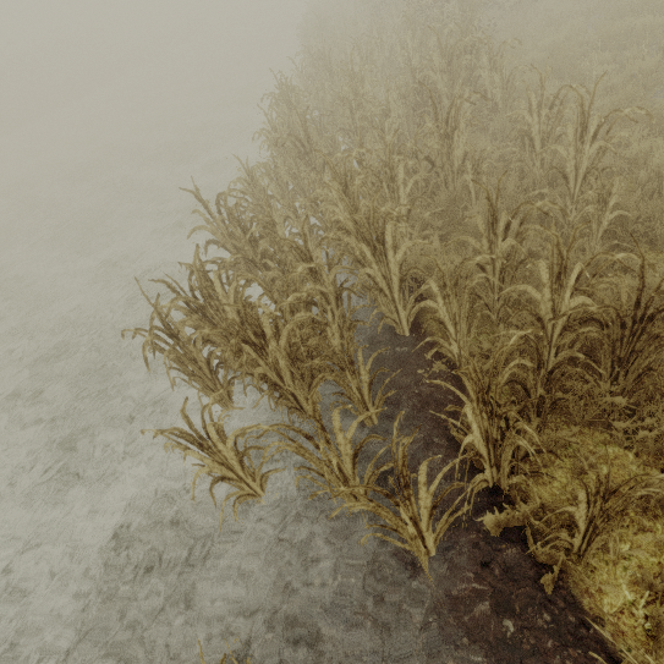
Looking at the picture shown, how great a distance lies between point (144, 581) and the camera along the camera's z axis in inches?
152

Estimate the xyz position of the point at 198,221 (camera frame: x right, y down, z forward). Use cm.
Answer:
(-330, -272, 964)

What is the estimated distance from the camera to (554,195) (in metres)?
4.93

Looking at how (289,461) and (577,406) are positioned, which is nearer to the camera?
(577,406)

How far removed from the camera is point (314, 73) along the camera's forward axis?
1265cm

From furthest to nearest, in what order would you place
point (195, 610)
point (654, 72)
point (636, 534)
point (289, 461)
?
point (654, 72) → point (289, 461) → point (195, 610) → point (636, 534)

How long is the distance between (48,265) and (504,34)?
1454 centimetres

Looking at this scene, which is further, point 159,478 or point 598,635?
point 159,478

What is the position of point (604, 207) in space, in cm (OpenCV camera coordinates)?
(293, -134, 420)

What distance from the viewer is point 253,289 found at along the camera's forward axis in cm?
684

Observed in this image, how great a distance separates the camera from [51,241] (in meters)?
11.7

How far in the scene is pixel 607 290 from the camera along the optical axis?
4.14 metres

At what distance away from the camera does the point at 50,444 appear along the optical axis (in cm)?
561

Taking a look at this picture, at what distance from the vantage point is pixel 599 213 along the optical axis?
430 cm

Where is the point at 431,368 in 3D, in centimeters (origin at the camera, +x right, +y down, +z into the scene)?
(113, 42, 449)

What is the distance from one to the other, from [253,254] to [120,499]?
3.49 metres

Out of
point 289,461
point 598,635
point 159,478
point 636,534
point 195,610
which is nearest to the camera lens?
point 598,635

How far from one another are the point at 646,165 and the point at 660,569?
5193 millimetres

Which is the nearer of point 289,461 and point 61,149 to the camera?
point 289,461

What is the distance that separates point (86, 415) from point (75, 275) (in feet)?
16.9

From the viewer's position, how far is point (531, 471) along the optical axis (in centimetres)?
307

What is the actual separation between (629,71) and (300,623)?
10011 millimetres

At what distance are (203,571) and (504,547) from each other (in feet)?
8.93
